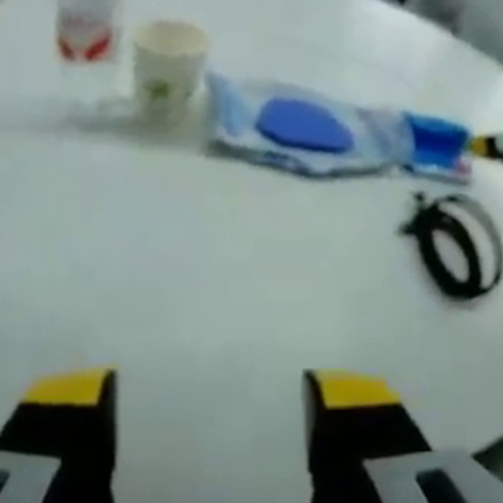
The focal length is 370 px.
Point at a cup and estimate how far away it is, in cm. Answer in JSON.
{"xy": [170, 49], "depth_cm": 27.4}
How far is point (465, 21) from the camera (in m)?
1.06
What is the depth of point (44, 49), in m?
0.37
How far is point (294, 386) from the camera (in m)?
0.21
